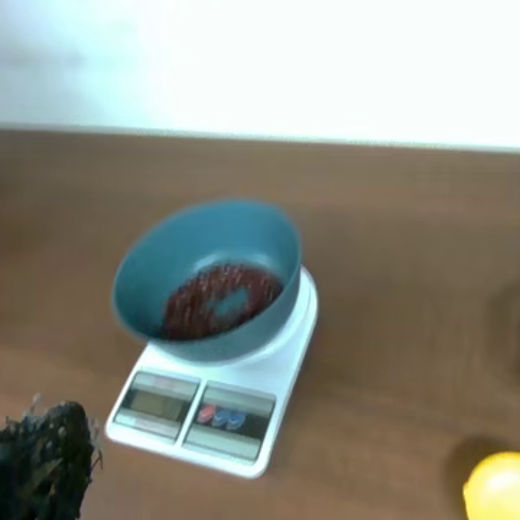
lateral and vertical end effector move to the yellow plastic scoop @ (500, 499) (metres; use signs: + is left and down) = [-0.125, +0.213]
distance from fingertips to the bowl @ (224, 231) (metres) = 0.403
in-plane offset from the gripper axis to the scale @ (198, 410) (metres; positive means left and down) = [+0.105, +0.217]
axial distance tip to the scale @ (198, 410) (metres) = 0.242
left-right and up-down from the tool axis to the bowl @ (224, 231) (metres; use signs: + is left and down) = [+0.098, +0.103]
